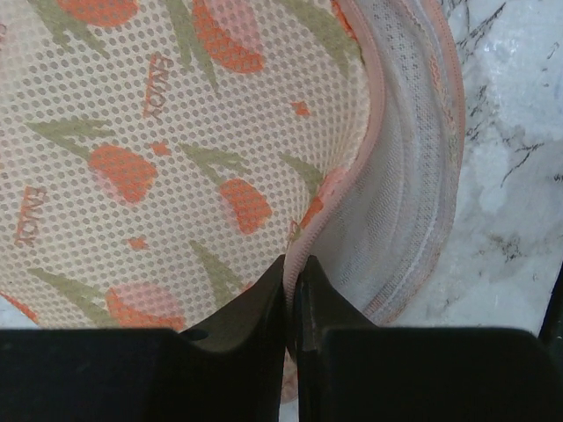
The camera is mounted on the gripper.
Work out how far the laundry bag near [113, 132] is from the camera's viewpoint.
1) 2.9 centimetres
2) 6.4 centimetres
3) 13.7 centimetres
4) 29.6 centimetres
3
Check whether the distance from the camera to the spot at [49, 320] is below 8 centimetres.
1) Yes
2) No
2
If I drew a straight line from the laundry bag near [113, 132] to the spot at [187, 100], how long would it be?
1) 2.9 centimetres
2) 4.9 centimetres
1
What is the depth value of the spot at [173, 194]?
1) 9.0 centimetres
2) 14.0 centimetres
2
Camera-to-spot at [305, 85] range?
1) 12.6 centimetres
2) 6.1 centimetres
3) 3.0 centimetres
1
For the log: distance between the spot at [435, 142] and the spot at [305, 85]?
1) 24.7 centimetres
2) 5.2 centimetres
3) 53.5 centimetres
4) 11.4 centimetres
2
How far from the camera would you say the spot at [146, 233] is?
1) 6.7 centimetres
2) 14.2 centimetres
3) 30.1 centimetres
2
